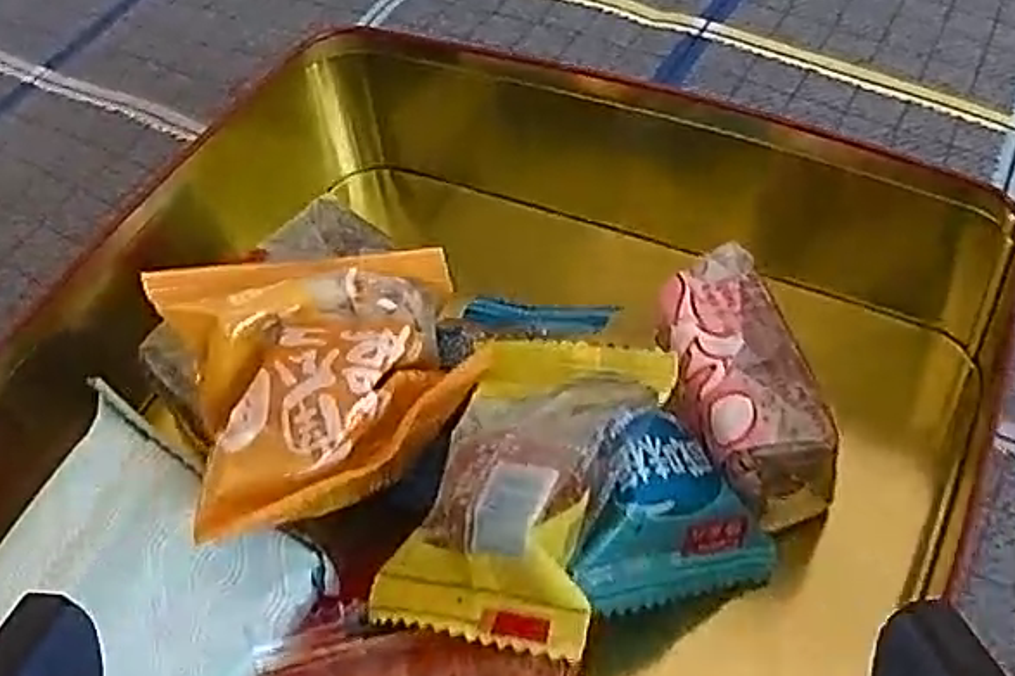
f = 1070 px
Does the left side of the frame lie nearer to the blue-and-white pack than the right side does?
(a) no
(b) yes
(b) yes
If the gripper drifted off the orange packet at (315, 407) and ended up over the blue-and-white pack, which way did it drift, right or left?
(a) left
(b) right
(a) left
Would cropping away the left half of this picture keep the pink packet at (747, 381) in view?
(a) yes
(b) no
(a) yes
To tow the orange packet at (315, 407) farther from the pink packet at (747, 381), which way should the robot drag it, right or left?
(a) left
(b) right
(a) left
